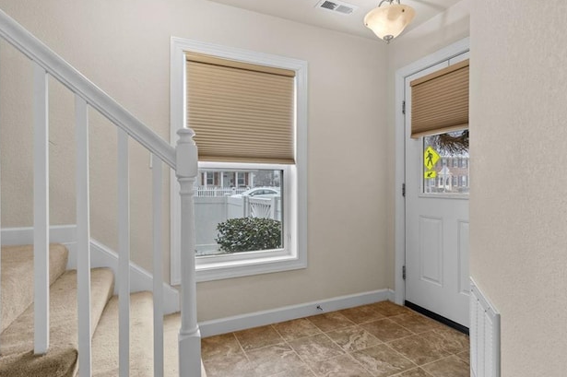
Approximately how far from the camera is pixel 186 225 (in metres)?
1.19

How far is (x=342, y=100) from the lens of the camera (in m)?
2.83

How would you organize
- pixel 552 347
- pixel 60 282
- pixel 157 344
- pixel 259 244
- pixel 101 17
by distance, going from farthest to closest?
pixel 259 244 > pixel 101 17 > pixel 60 282 > pixel 157 344 > pixel 552 347

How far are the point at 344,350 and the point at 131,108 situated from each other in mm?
2204

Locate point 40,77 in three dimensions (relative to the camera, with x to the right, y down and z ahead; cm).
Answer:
(-80, -36, 103)

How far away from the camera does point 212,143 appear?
233 centimetres

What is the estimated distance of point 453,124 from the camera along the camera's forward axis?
2.39 metres

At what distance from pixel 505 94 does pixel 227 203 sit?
196cm

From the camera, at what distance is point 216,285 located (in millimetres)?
2366

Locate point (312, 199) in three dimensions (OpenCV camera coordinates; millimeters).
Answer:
(251, 97, 2713)

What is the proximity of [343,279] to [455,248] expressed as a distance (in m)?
0.98

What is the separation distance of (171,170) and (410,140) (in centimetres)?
207

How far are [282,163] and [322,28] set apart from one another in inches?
49.6

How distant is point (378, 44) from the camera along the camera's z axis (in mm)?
2992

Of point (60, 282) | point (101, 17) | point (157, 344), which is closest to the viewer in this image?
point (157, 344)

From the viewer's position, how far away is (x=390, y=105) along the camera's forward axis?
3.01m

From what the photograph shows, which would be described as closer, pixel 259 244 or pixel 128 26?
pixel 128 26

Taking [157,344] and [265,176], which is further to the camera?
[265,176]

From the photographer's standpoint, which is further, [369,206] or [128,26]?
[369,206]

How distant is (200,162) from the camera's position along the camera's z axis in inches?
92.2

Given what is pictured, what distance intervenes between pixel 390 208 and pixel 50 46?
2.95 meters

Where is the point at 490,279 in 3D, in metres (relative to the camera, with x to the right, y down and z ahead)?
(0.78, 0.34, 1.16)

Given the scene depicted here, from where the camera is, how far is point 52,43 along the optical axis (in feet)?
6.52
